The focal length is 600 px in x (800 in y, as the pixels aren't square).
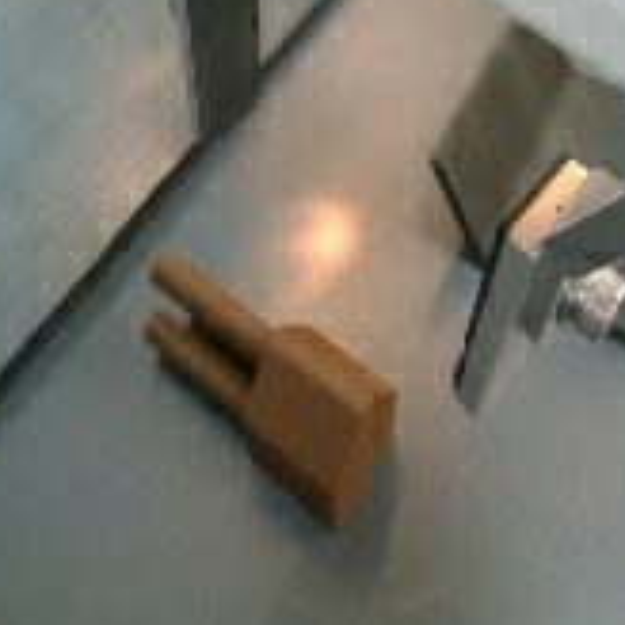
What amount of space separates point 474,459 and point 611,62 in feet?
0.553

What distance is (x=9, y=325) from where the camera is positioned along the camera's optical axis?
24.6 cm

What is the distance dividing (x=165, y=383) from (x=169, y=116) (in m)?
0.110

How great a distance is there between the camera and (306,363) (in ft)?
0.661

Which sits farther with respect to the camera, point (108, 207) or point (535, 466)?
point (108, 207)

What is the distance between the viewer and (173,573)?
0.207m

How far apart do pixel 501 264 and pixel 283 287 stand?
0.169 meters

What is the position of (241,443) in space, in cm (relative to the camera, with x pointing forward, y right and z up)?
(23.1, -2.7, -3.8)

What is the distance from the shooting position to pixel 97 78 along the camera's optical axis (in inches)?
11.07

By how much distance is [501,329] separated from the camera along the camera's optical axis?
0.370 feet

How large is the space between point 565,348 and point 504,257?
158 mm

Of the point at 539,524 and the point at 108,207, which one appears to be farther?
the point at 108,207

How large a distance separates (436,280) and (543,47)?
11.6 centimetres

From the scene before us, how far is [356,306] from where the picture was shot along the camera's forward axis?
0.261 metres

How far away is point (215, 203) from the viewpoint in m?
0.298

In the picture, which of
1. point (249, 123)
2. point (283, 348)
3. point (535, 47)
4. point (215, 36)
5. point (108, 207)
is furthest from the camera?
point (249, 123)

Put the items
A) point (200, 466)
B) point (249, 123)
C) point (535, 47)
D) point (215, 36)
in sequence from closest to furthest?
point (215, 36) < point (200, 466) < point (535, 47) < point (249, 123)

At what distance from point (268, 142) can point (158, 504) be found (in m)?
0.161

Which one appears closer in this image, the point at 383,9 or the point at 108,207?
the point at 108,207

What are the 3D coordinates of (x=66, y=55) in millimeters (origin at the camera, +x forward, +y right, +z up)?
(275, -113, 89)

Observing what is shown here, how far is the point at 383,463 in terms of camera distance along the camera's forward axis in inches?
8.81

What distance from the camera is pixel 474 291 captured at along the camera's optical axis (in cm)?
26.2

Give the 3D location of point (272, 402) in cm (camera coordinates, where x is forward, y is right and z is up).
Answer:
(20.6, -1.4, -2.3)
